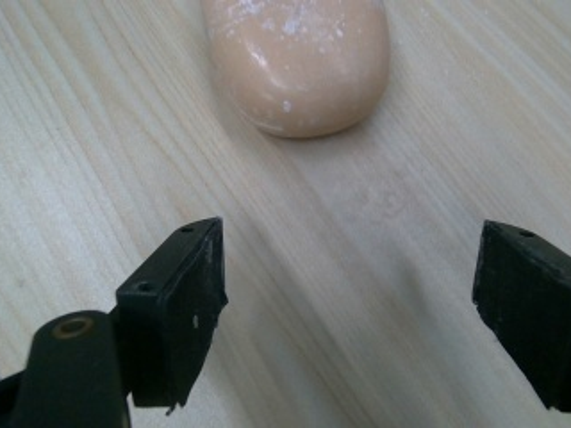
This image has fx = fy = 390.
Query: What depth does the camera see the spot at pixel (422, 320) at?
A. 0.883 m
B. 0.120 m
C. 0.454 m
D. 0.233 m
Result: B
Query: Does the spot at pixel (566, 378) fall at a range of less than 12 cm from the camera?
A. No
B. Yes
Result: B
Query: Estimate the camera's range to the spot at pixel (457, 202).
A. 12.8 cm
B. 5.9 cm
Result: A
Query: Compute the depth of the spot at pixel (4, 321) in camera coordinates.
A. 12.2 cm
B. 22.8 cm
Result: A
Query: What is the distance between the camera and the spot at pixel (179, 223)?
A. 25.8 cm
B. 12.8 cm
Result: B
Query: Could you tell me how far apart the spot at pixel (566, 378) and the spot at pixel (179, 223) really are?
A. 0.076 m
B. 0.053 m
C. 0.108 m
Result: C
